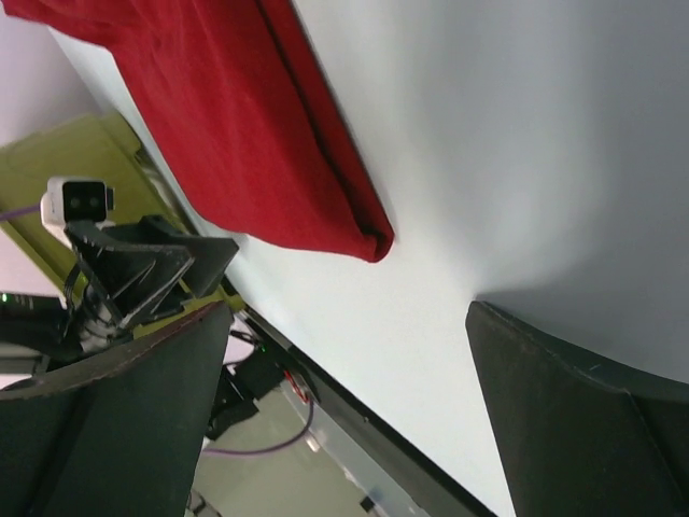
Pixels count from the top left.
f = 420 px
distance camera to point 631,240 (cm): 9.6
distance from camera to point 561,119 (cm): 9.2
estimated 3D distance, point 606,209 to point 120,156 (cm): 57.3
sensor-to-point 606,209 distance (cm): 9.6
